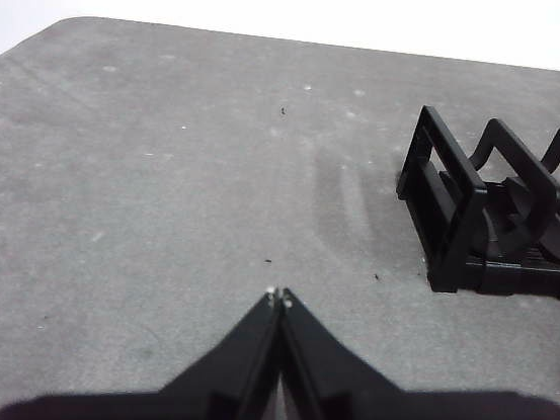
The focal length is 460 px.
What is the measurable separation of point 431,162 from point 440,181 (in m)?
0.064

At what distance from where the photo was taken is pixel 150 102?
18.73 inches

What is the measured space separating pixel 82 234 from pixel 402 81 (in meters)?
0.469

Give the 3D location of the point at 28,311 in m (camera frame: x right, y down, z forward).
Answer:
(-0.135, 0.054, 0.248)

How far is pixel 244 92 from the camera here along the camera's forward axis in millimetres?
527

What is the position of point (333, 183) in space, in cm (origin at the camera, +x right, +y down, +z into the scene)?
(4.6, -2.2, 38.9)

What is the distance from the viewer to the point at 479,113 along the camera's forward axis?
556 mm

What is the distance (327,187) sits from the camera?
1.255 feet

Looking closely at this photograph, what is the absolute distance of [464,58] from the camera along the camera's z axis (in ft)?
2.431

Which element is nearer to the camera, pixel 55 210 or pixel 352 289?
pixel 352 289

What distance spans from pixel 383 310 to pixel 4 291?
217 millimetres

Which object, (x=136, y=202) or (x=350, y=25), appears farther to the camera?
(x=350, y=25)

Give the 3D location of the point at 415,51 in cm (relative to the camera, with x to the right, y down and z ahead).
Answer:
(21.6, -25.4, 73.8)

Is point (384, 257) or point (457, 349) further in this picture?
point (384, 257)

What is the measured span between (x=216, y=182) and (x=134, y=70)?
0.844 ft

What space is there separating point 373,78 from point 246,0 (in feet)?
0.794

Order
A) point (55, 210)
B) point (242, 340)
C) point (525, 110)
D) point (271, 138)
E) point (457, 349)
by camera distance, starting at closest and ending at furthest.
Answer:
point (242, 340) < point (457, 349) < point (55, 210) < point (271, 138) < point (525, 110)

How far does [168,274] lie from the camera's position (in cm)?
28.1

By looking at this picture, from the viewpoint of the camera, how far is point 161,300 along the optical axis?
0.264 meters

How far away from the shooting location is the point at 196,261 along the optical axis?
0.963 ft

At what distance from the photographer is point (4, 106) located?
0.434 meters

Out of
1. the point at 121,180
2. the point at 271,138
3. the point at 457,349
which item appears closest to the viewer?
the point at 457,349

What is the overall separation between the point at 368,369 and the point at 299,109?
0.443 m
